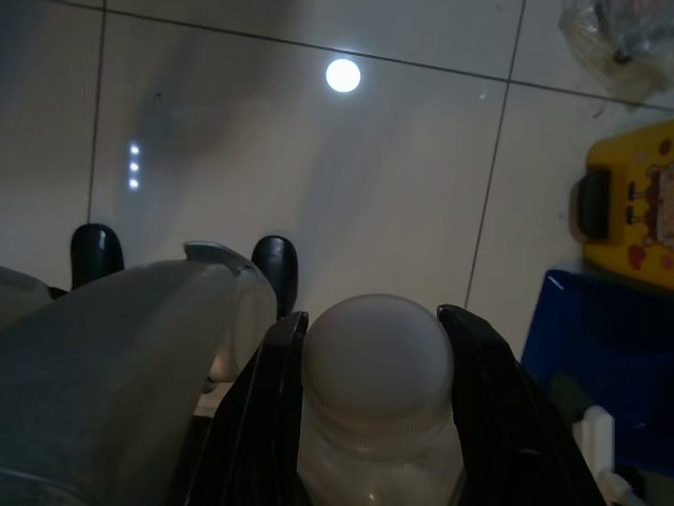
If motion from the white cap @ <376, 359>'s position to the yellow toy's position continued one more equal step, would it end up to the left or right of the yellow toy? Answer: Right
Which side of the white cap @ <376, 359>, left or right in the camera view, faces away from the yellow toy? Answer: Left
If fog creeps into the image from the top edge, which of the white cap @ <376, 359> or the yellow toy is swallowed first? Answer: The yellow toy
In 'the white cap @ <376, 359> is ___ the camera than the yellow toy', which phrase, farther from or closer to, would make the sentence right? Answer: Closer to
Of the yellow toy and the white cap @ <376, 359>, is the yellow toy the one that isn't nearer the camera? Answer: Yes
